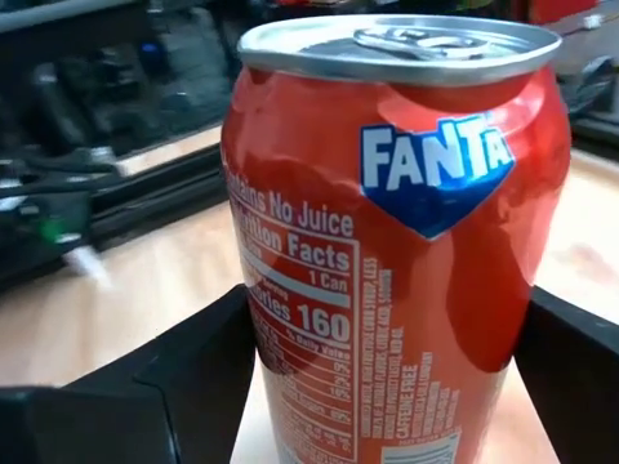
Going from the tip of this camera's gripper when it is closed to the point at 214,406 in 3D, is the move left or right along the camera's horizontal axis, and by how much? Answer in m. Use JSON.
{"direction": "left", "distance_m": 0.039}

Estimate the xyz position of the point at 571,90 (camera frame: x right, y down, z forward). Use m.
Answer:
(0.178, -0.096, 0.265)

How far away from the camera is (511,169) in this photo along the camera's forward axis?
5.9 cm

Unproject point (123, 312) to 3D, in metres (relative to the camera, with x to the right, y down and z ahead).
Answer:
(-0.093, 0.041, 0.220)

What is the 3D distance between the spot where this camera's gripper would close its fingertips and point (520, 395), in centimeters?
6.5

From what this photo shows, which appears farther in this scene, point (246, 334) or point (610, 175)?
point (610, 175)

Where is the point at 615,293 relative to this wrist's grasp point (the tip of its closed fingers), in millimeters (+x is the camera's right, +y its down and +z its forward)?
(97, 5, 43)

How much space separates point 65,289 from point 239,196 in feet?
0.723

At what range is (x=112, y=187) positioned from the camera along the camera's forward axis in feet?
1.031

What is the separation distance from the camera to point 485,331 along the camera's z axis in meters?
0.075

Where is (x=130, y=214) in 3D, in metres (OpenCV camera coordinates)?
(-0.119, -0.012, 0.294)

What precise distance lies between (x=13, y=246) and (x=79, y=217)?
40 millimetres

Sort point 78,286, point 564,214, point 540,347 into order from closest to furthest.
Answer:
1. point 540,347
2. point 564,214
3. point 78,286

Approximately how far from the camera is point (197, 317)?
8.7 cm

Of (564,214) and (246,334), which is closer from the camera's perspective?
(246,334)

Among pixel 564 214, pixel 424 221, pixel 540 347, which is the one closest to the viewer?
pixel 424 221

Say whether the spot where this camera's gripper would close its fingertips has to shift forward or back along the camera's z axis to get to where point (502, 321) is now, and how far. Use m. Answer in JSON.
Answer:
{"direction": "back", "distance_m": 0.032}

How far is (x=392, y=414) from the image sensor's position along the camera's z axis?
8.0cm

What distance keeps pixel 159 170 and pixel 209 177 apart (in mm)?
41

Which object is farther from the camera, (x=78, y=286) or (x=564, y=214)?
(x=78, y=286)

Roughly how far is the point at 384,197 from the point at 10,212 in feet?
0.961

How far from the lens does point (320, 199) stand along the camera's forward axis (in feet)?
0.203

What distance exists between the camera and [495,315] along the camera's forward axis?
0.074m

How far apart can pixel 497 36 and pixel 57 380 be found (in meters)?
0.213

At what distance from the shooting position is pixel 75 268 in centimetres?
26.6

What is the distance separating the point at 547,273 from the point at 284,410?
131 millimetres

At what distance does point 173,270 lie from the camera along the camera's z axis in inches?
9.42
